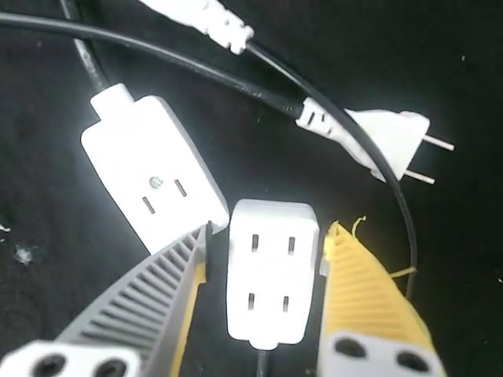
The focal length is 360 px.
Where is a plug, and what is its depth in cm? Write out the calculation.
Location: (151, 168)
Opposite edges: (104, 90), (189, 231)
Apparent size = sqrt((189 - 104)^2 + (231 - 90)^2) = 165 px
Real size ≈ 5.2 cm
Depth = focal length * real size / apparent size = 360 * 5.2 / 165 = 11.3 cm
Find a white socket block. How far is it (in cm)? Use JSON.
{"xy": [273, 237], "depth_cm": 11.7}
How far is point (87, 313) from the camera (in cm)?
8.4
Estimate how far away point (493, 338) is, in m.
0.140
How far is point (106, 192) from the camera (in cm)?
13.4
